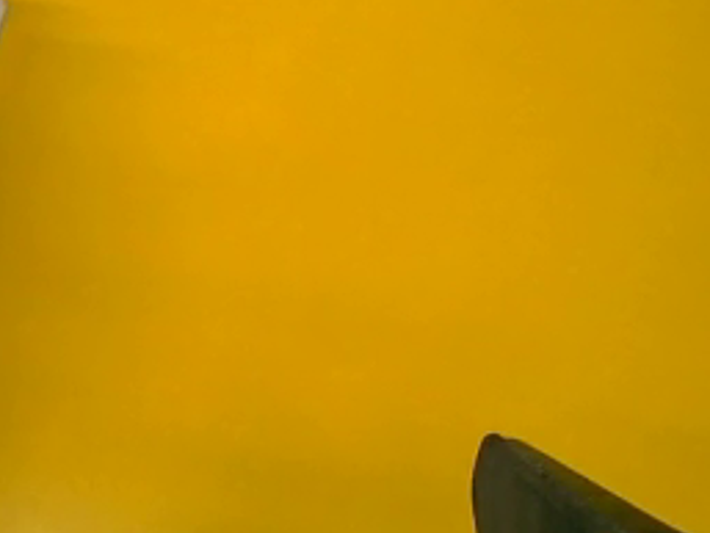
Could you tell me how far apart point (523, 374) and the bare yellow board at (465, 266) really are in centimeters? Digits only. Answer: 2.7
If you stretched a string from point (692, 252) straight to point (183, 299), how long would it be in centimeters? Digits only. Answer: 10.9
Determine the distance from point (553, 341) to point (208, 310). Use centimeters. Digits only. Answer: 7.3
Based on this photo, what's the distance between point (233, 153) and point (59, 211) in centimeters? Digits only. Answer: 4.3
